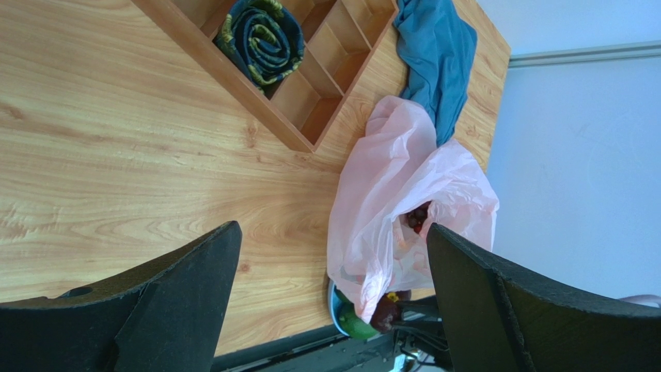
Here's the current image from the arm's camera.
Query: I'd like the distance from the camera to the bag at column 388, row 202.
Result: 41.2cm
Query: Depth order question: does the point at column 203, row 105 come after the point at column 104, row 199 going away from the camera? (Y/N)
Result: Y
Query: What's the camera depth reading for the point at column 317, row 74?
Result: 42.4cm
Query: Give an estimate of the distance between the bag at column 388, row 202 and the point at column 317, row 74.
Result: 18.4cm
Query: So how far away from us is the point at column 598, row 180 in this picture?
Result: 83.6cm
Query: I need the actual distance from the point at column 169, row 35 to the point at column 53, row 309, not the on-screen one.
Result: 34.0cm
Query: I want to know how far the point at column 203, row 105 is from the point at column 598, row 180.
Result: 93.8cm
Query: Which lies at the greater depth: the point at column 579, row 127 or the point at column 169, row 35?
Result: the point at column 579, row 127
